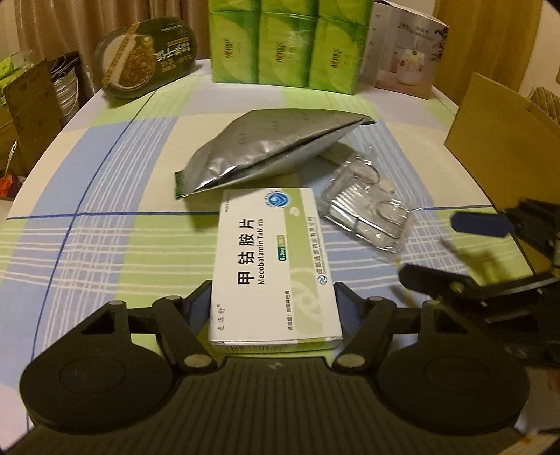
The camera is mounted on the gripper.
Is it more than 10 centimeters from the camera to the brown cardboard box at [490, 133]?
yes
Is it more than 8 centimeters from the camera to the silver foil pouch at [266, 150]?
yes
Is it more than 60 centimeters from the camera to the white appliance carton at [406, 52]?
no
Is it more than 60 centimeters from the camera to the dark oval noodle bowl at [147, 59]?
no
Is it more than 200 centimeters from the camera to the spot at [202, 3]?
no
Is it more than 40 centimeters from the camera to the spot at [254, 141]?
no
